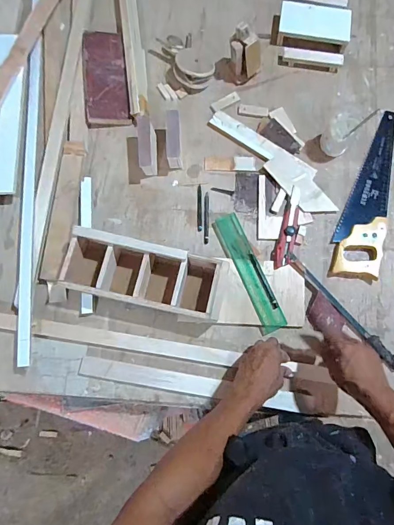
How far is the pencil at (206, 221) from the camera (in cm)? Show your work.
Edge pixels: (206, 192), (206, 244)
Physical span across the line of sight ≈ 11.1 cm
Span in the image = 244 − 192 = 52 px
Focal length ≈ 350 px
Distance from the camera = focal length × physical span / span in the image = 350 × 11.1 / 52 = 74.7 cm
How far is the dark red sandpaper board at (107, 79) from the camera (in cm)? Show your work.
Edge pixels: (101, 32), (109, 126)
Physical span across the line of sight ≈ 21.0 cm
Span in the image = √((109 − 101)² + (126 − 32)²) = 94 px
Distance from the camera = focal length × physical span / span in the image = 350 × 21.0 / 94 = 78.2 cm
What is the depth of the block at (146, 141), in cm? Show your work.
Edge pixels: (145, 113), (148, 176)
Physical span across the line of sight ≈ 13.0 cm
Span in the image = √((148 − 145)² + (176 − 113)²) = 63 px
Distance from the camera = focal length × physical span / span in the image = 350 × 13.0 / 63 = 72.2 cm
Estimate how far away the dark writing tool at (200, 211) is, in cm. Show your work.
Edge pixels: (199, 184), (199, 231)
Physical span across the line of sight ≈ 9.9 cm
Span in the image = 231 − 184 = 47 px
Distance from the camera = focal length × physical span / span in the image = 350 × 9.9 / 47 = 73.7 cm
